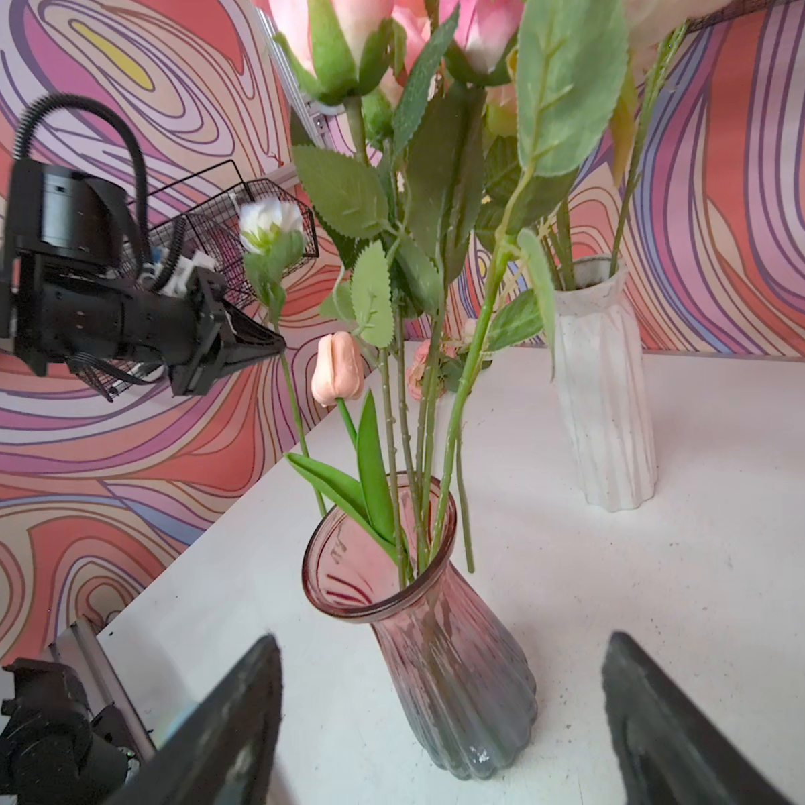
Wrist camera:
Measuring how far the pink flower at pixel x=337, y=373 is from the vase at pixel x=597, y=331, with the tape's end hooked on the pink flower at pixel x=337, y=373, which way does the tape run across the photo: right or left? right
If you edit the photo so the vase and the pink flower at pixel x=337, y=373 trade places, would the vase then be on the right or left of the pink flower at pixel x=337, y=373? left
